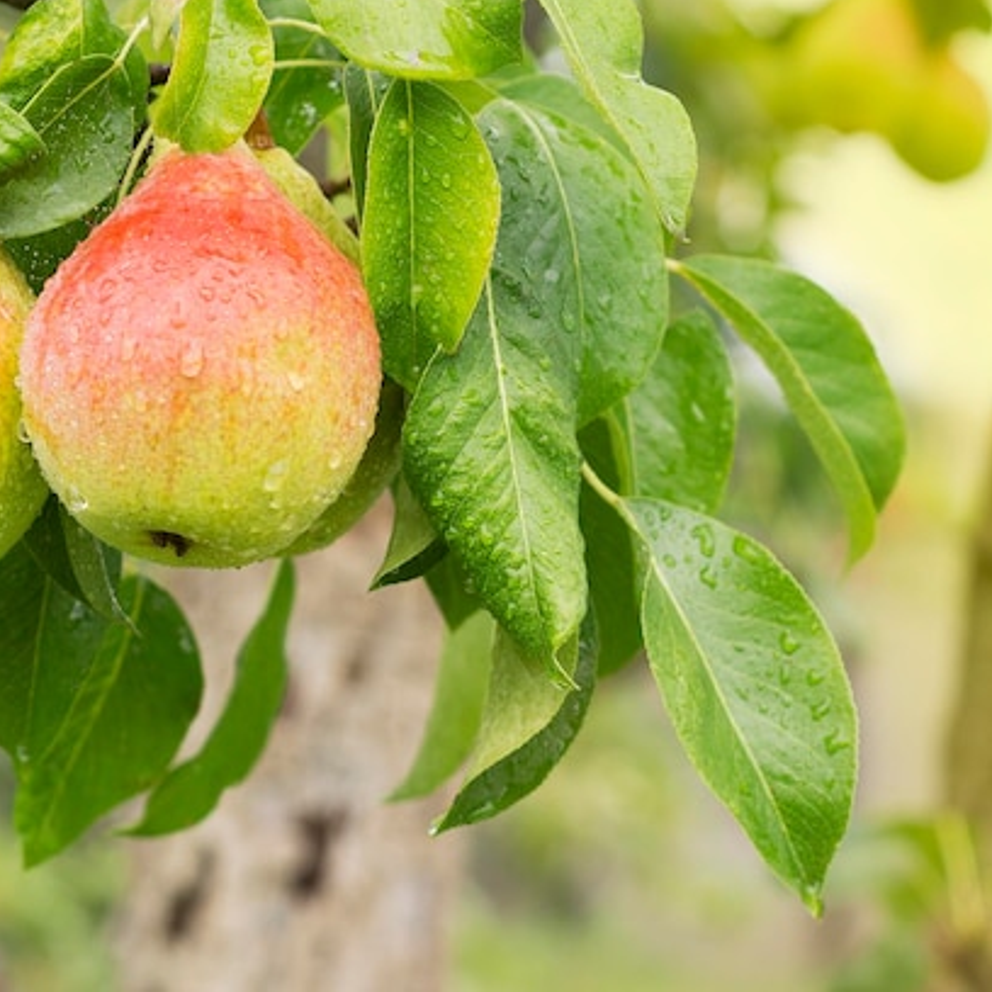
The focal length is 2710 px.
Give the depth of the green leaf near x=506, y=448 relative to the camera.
Approximately 0.584 m.
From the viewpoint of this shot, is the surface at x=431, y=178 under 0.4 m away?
no
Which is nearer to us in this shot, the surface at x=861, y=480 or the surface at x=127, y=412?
The surface at x=127, y=412.
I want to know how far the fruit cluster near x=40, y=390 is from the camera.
Approximately 0.572 m.
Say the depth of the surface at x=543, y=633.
0.570 m, roughly.
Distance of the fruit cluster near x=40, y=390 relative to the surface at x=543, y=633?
It's about 0.118 m.
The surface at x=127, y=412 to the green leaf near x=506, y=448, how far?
Looks like 0.083 m.
